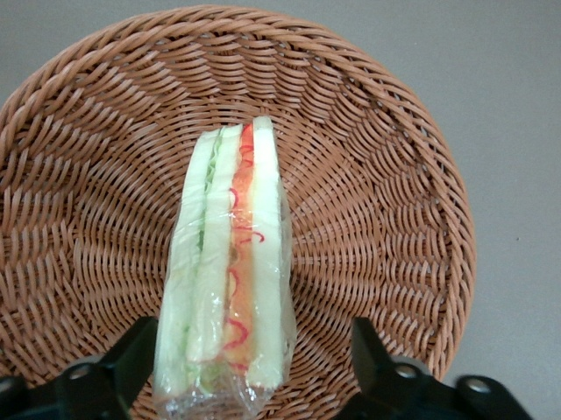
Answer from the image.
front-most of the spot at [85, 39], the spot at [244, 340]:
The spot at [244, 340]
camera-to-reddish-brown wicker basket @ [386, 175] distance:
224 mm
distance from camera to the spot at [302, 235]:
236 mm
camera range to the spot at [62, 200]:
220 mm
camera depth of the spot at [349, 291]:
240 mm
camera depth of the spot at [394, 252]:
237 mm
